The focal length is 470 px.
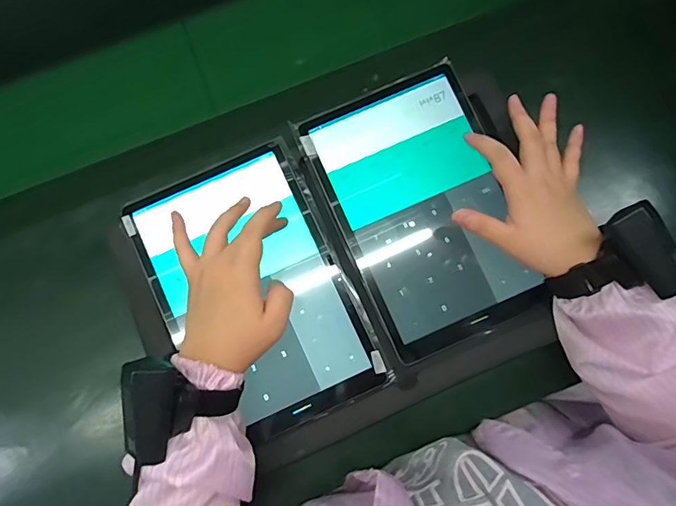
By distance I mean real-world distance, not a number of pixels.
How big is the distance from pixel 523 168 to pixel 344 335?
0.717 feet

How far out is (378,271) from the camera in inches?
17.70

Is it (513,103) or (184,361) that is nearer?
(184,361)

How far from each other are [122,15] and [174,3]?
0.252 feet

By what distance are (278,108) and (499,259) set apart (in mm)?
276

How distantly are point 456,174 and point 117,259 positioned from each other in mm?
334

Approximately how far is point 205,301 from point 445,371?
0.22m

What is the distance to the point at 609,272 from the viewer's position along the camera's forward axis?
37.8 cm

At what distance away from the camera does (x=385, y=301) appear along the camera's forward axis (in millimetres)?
447

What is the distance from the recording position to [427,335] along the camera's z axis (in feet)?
1.45

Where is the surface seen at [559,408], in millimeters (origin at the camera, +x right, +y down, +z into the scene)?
(240, 169, 515)

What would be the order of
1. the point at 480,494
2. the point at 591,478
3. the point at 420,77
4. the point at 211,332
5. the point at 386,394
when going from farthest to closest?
the point at 420,77 > the point at 386,394 > the point at 211,332 > the point at 480,494 > the point at 591,478

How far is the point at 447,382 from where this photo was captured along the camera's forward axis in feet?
1.38

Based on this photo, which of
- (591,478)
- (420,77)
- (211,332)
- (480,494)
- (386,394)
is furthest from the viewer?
(420,77)

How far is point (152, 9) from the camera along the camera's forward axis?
717 millimetres

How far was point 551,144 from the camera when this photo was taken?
433 millimetres

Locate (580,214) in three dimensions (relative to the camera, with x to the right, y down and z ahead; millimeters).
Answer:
(210, -33, 415)

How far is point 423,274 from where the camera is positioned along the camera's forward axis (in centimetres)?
45.2

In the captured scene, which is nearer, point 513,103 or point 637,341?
point 637,341

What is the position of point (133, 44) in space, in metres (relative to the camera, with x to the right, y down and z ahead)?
(-0.311, -0.318, 0.727)

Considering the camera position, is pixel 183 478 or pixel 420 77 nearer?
pixel 183 478

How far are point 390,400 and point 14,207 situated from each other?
0.41 m

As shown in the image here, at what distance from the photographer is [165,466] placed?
33.0cm
